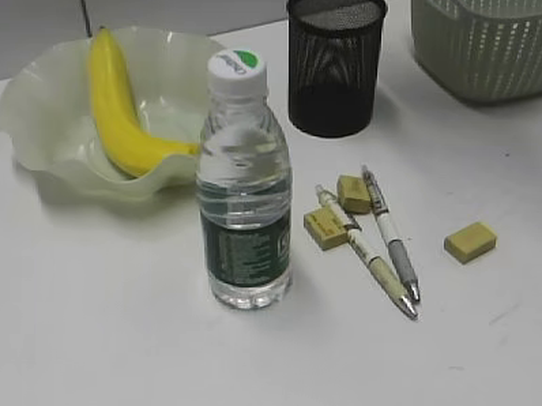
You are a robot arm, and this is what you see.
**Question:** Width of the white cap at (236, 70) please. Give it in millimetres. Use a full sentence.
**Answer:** For the white cap at (236, 70), the width is 29 mm.

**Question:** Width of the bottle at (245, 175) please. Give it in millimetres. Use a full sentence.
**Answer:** For the bottle at (245, 175), the width is 55 mm.

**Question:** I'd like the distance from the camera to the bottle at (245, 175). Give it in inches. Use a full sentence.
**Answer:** The camera sees the bottle at (245, 175) at a depth of 15 in.

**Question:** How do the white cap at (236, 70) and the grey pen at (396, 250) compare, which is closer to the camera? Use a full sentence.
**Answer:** Of the grey pen at (396, 250) and the white cap at (236, 70), the one nearer the lens is the white cap.

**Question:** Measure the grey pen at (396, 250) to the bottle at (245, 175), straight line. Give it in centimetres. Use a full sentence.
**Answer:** The distance separating the grey pen at (396, 250) and the bottle at (245, 175) is roughly 16 cm.

